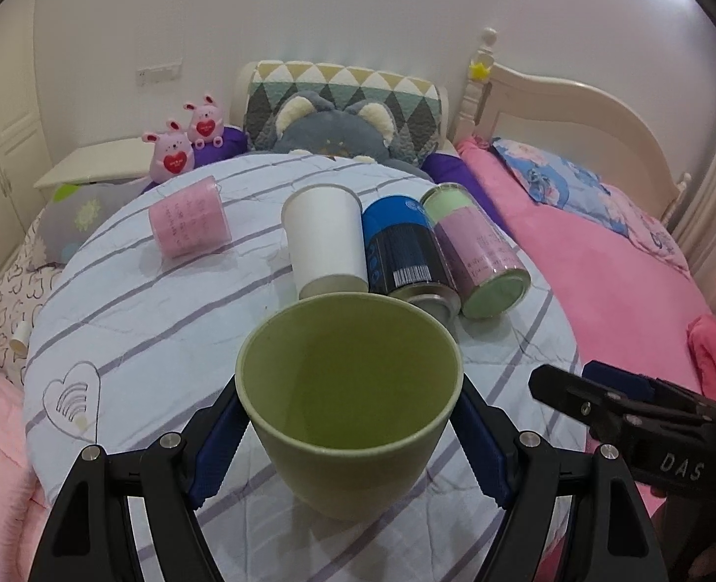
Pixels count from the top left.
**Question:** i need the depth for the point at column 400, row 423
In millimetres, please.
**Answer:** 134

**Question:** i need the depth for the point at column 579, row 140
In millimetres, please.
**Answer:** 1003

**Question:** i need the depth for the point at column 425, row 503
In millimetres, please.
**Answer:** 148

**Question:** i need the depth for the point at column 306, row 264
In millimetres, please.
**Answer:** 212

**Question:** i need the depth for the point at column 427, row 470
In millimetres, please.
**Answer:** 163

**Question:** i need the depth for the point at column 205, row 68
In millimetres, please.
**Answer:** 852

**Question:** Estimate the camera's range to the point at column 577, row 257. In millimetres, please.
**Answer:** 663

